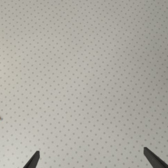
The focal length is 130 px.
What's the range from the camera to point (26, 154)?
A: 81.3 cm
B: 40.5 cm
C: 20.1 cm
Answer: C
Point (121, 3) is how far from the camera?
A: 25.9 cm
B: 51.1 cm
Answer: A
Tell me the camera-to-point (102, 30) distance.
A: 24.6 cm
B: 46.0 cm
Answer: A
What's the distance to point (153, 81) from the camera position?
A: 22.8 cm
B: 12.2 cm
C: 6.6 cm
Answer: A
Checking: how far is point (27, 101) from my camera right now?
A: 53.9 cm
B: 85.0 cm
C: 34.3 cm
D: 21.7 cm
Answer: D
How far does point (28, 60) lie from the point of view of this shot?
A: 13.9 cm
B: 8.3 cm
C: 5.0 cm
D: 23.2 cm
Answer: D
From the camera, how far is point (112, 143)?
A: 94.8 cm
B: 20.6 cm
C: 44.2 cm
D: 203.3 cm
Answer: B
